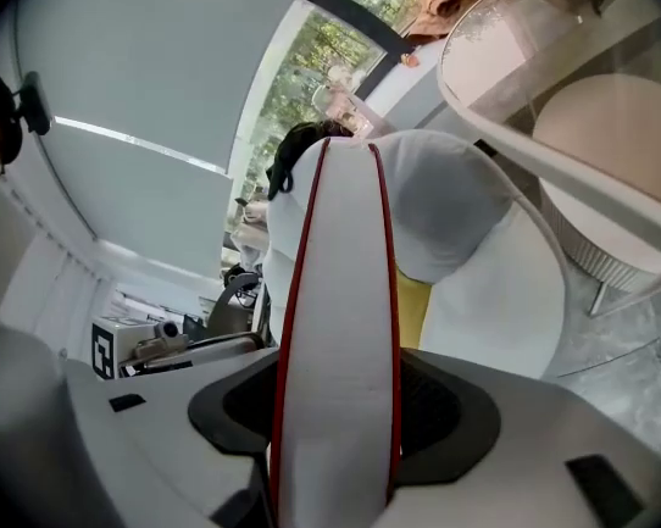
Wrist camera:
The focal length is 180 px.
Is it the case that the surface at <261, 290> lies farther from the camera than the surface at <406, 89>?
yes
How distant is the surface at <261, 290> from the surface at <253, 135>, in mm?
945 millimeters
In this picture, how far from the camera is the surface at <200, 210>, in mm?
1046 millimeters
